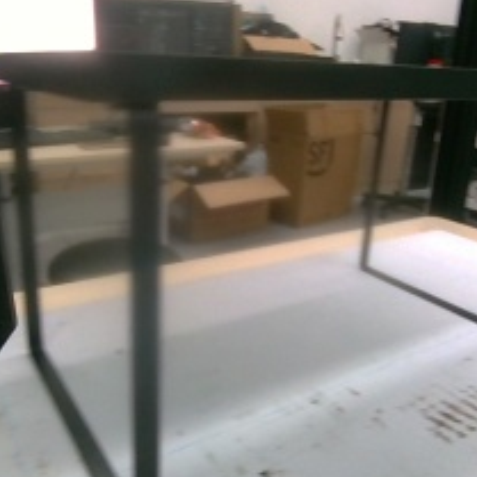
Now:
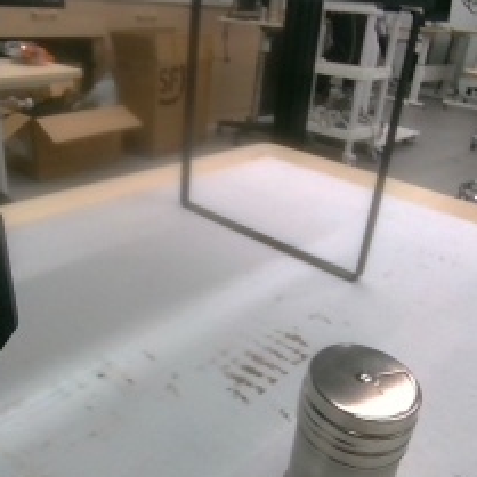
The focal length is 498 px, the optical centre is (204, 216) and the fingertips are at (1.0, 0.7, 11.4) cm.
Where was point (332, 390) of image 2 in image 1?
out of view
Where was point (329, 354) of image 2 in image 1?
out of view
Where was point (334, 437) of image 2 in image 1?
out of view
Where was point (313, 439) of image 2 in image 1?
out of view
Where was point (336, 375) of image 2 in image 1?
out of view
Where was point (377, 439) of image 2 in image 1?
out of view
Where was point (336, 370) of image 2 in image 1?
out of view
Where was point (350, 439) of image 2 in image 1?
out of view
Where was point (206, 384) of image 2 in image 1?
[409, 422]
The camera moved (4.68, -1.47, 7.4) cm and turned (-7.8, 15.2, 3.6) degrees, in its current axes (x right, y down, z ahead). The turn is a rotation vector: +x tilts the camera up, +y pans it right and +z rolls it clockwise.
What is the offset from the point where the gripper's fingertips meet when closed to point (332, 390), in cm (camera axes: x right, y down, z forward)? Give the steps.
In image 1: out of view, so can't triangulate
Depth: about 17.0 cm
Right of the camera = (x - centre x) * depth / focal length = (332 - 204) * 17.0 / 498 = 4.4 cm
Down from the camera = (y - centre y) * depth / focal length = (390 - 216) * 17.0 / 498 = 5.9 cm
From the fingertips = (right, down, depth) - fingertips = (4.4, 5.9, 17.0) - (1.0, 0.7, 11.4) = (3.4, 5.2, 5.6) cm
If I closed now, would that point be between the fingertips? no
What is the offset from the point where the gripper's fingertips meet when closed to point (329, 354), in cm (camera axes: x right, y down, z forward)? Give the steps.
In image 1: out of view, so can't triangulate
Depth: about 18.8 cm
Right of the camera = (x - centre x) * depth / focal length = (329 - 204) * 18.8 / 498 = 4.7 cm
Down from the camera = (y - centre y) * depth / focal length = (354 - 216) * 18.8 / 498 = 5.2 cm
From the fingertips = (right, down, depth) - fingertips = (4.7, 5.2, 18.8) - (1.0, 0.7, 11.4) = (3.7, 4.5, 7.4) cm
If I closed now, would that point be between the fingertips? no
